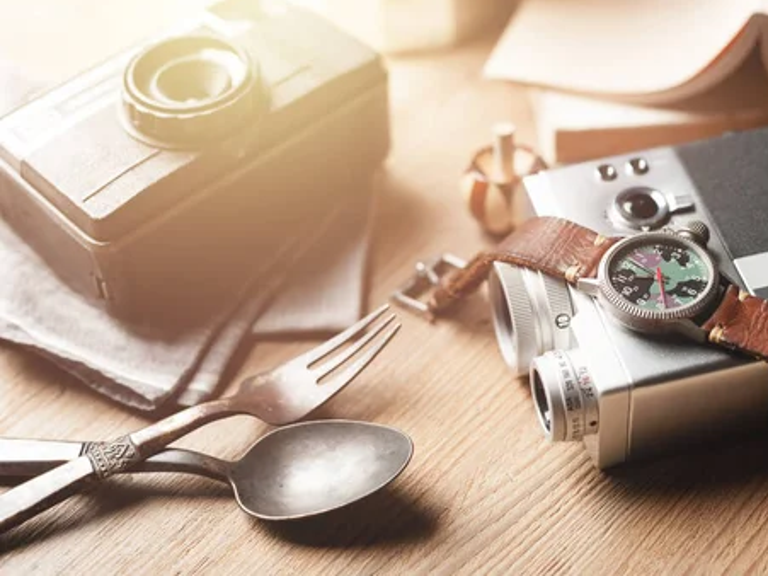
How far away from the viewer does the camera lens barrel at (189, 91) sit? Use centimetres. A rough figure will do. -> It's 71 cm away.
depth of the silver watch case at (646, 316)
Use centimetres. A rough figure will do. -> Roughly 63 cm.
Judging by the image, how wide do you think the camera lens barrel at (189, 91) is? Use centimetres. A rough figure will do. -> Best guess: 5 cm.
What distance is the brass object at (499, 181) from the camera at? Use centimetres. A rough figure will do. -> Its depth is about 73 cm.
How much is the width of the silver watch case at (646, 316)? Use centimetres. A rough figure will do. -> That'd be about 4 cm.
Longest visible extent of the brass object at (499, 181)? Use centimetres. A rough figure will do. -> Maybe 4 cm.
